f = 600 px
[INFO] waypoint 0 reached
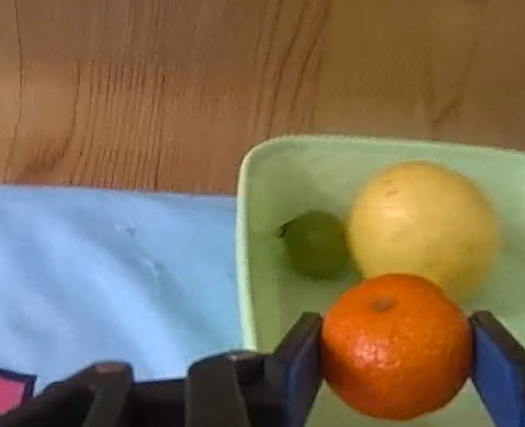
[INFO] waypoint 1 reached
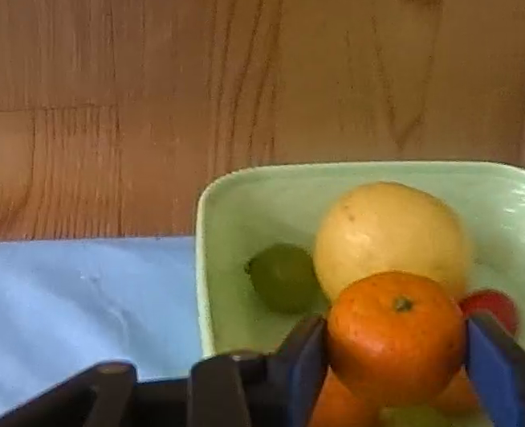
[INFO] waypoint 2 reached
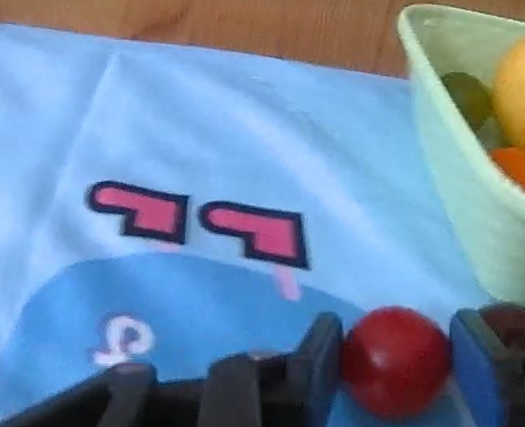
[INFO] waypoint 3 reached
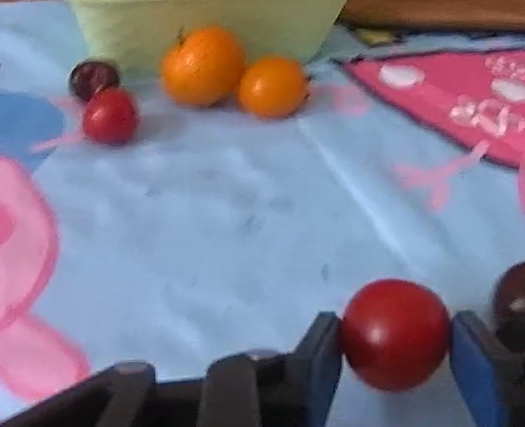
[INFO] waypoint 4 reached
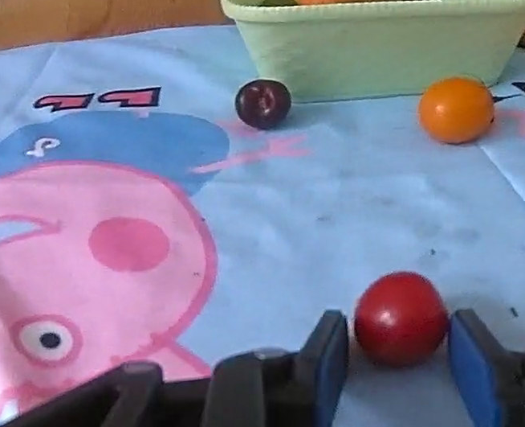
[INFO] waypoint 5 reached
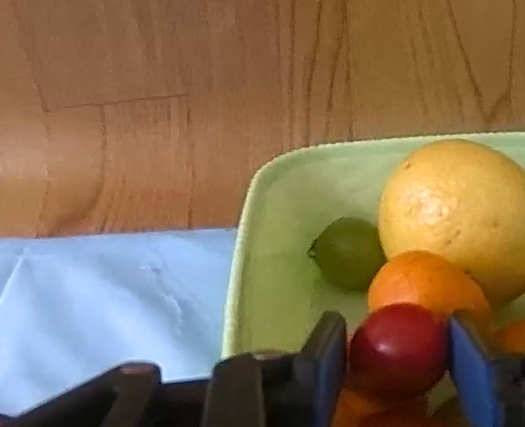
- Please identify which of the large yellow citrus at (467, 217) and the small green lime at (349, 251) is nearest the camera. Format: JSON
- {"estimate": "large yellow citrus"}
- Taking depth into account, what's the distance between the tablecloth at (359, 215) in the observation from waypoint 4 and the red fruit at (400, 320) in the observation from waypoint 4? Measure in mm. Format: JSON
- {"estimate_mm": 76}
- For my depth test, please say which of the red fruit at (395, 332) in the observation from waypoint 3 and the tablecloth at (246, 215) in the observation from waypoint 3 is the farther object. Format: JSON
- {"estimate": "tablecloth"}
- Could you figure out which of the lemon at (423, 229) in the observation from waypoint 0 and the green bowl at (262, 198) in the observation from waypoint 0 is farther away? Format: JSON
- {"estimate": "green bowl"}
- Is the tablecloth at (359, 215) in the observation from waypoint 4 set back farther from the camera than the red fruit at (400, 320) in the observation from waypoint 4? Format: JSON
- {"estimate": true}
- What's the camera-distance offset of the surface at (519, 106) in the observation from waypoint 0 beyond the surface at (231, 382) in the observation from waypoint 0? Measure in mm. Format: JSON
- {"estimate_mm": 252}
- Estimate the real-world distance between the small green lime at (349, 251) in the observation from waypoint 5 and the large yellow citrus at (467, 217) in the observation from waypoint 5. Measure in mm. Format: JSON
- {"estimate_mm": 59}
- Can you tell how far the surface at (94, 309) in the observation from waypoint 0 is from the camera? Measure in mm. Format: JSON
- {"estimate_mm": 252}
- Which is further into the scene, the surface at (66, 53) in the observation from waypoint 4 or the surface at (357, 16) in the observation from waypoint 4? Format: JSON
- {"estimate": "surface at (66, 53) in the observation from waypoint 4"}
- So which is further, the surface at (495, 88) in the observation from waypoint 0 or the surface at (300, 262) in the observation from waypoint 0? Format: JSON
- {"estimate": "surface at (495, 88) in the observation from waypoint 0"}
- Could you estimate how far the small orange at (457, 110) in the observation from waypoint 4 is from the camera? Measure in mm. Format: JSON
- {"estimate_mm": 246}
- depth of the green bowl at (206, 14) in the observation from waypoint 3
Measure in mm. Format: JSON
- {"estimate_mm": 293}
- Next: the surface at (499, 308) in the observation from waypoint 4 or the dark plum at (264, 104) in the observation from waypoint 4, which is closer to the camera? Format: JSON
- {"estimate": "surface at (499, 308) in the observation from waypoint 4"}
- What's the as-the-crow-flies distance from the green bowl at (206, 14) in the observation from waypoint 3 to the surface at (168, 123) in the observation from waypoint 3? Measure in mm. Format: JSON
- {"estimate_mm": 61}
